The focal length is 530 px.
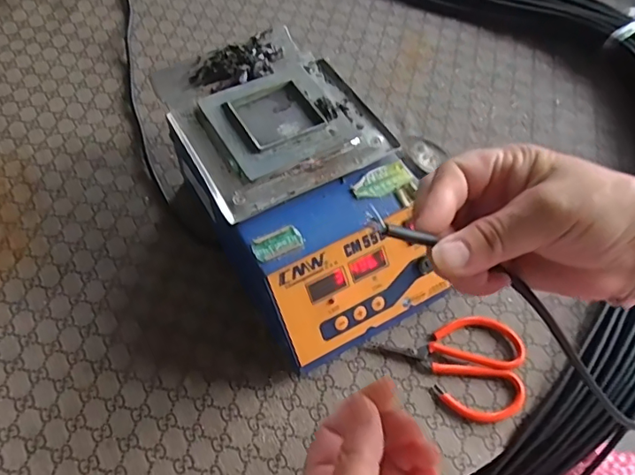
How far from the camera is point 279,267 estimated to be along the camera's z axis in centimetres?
35.9

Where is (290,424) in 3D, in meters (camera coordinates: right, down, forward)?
(-0.020, 0.138, 0.393)

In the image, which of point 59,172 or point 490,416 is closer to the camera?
point 490,416

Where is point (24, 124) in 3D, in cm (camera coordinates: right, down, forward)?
(-29.1, -11.2, 52.7)

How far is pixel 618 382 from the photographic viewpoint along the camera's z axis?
0.41 m

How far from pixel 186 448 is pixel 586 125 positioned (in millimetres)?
489

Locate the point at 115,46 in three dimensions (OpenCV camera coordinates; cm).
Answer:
(-22.1, -20.9, 58.1)

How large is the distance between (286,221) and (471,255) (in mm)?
165

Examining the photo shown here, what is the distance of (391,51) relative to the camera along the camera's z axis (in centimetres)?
59.5

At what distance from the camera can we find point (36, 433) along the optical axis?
0.38 metres

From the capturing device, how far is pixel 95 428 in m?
0.39

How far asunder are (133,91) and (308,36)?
203 millimetres

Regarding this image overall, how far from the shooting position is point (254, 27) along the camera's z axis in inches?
23.84

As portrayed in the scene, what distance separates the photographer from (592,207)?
226 mm

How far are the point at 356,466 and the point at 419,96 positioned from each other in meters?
0.42

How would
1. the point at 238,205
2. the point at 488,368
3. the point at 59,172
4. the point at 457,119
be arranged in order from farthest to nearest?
1. the point at 457,119
2. the point at 59,172
3. the point at 488,368
4. the point at 238,205

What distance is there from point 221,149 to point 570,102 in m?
0.39

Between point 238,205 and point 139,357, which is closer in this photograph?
point 238,205

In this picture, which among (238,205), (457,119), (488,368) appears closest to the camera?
(238,205)

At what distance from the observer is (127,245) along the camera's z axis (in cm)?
46.7

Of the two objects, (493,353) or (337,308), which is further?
(493,353)

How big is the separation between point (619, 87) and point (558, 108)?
6.3 centimetres

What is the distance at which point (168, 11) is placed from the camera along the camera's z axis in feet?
2.03
